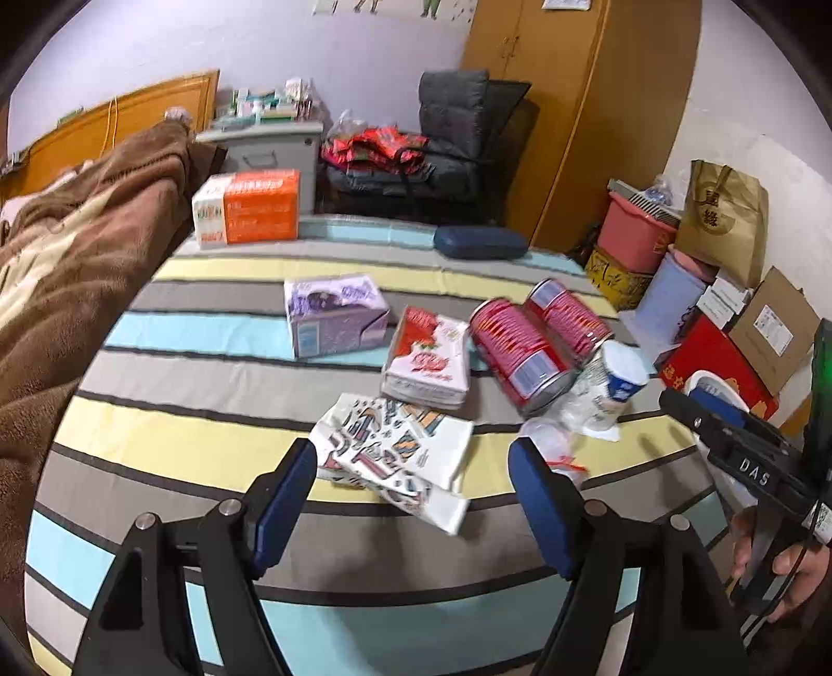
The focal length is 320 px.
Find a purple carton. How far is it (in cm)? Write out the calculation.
Position in the image: (333, 315)
Endpoints: (288, 320), (388, 309)
Span in the image = sqrt((388 - 288)^2 + (320 - 309)^2) = 101 px
True span ≈ 6.9 cm
Distance = focal length * true span / span in the image = 320 * 6.9 / 101 = 21.9 cm
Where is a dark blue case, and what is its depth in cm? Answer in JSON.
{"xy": [472, 243], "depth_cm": 36.7}
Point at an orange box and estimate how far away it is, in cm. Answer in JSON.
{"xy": [249, 205], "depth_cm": 28.7}
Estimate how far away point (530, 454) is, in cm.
9.9
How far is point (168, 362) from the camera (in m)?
0.191
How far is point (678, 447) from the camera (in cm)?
22.3
